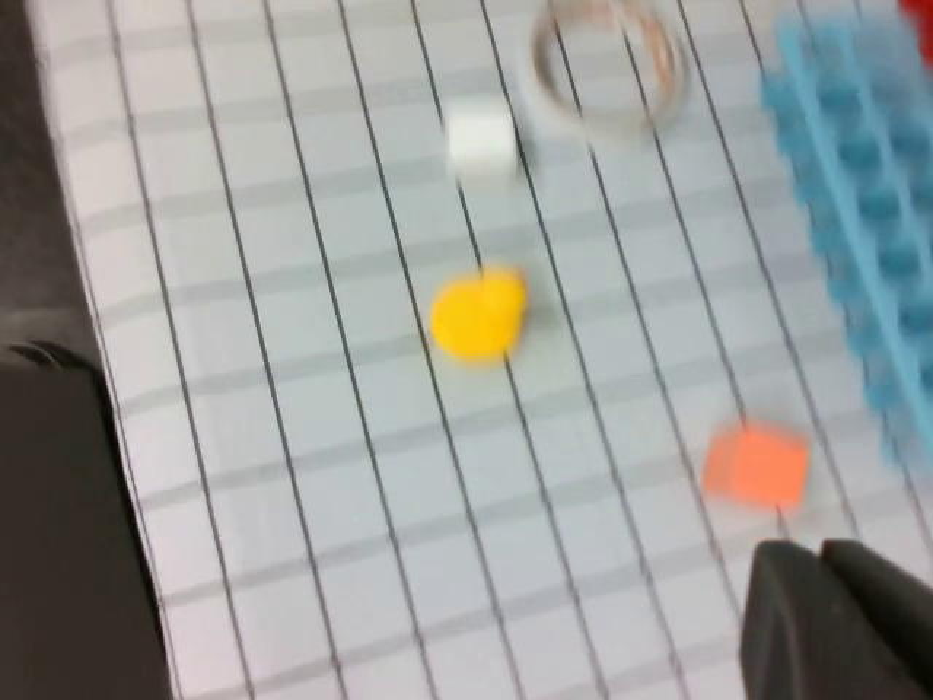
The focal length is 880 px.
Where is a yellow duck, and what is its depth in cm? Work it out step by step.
Pixel: (477, 312)
Edges: (430, 315), (522, 315)
Span in pixels = 522 - 430 = 92 px
Physical span ~ 4.6 cm
Depth = focal length * physical span / span in pixels = 880 * 4.6 / 92 = 44.0 cm
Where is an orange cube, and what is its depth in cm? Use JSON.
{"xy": [755, 463], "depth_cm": 43.5}
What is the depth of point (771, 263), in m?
0.501
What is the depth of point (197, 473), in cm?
41.8
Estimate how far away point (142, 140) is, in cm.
45.0
